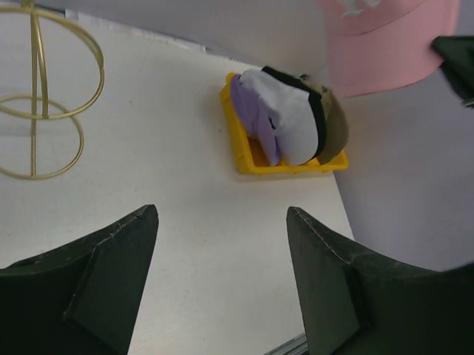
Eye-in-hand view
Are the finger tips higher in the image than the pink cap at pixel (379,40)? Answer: No
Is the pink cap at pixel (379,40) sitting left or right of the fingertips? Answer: Right
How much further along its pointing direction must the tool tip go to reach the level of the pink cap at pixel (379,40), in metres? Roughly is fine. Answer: 0.27 m
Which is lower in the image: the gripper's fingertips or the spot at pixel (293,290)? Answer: The spot at pixel (293,290)
